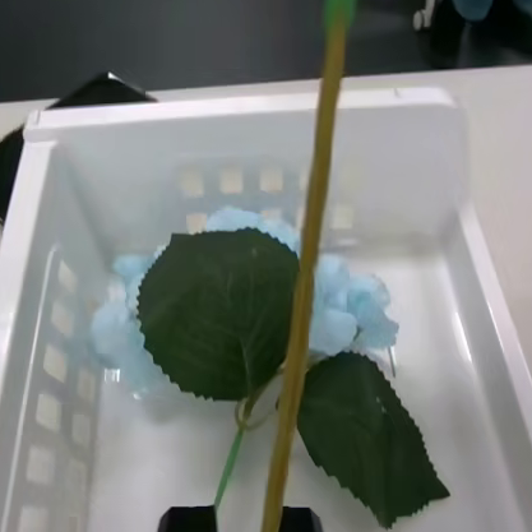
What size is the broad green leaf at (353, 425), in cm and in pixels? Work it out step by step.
Actual size: about 9.1 cm
Edges: (316, 366), (410, 515)
Size in the image = sqrt((410 - 316)^2 + (515 - 366)^2) = 176 px
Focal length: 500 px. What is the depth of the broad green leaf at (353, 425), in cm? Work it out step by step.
Depth = focal length * actual size / size in the image = 500 * 9.1 / 176 = 25.9 cm
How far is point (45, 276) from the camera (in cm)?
26.2
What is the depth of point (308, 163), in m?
0.304
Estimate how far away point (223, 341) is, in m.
0.238
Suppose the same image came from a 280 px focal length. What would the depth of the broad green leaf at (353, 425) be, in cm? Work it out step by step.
Depth = focal length * actual size / size in the image = 280 * 9.1 / 176 = 14.5 cm
